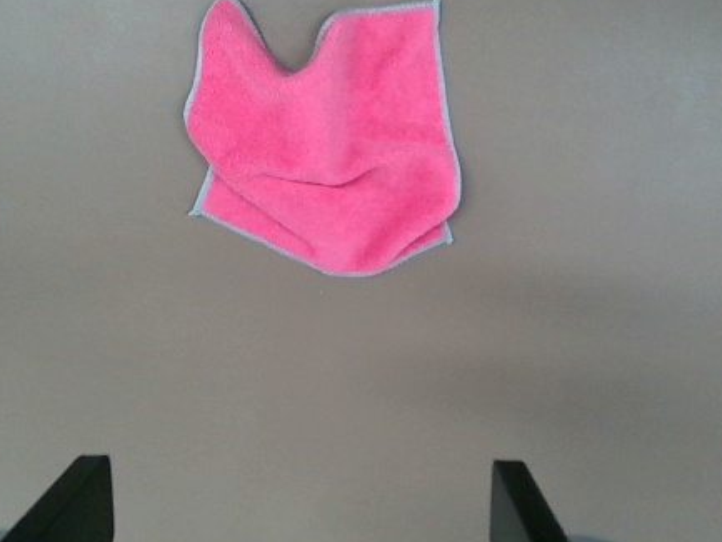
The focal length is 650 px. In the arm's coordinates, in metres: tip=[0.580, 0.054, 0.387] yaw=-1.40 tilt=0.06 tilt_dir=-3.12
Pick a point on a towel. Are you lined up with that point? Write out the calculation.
Towel: pixel (330, 155)
Where the gripper would land: (337, 231)
Error right in the picture ≈ -0.004 m
Error up in the picture ≈ 0.064 m
Picture right, in the arm's axes = (cos(yaw), sin(yaw)) = (cos(-1.40), sin(-1.40)) = (0.170, -0.985)
Picture up, in the arm's axes = (-sin(yaw), cos(yaw)) = (0.985, 0.170)
Move = error right * picture right + error up * picture up = -0.004 * (0.170, -0.985) + 0.064 * (0.985, 0.170) = (0.062, 0.015) m
Goal = tip + move = (0.580, 0.054) + (0.062, 0.015) = (0.642, 0.069) m
Distance to move = sqrt(0.062^2 + 0.015^2) = 0.064 m
Lined up (within 0.02 m)? 0.064 >= 0.02, so no
